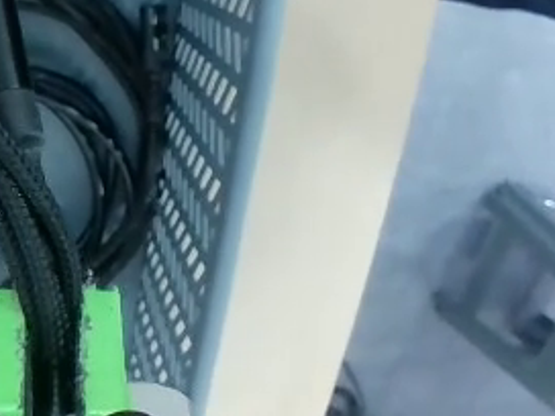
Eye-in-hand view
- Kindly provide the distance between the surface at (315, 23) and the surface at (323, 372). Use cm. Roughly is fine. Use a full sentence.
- The surface at (315, 23) and the surface at (323, 372) sit about 22 cm from each other.
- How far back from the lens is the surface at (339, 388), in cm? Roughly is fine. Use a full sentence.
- The camera is separated from the surface at (339, 388) by 159 cm.
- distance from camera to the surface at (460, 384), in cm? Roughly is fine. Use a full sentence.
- The camera sees the surface at (460, 384) at a depth of 170 cm.
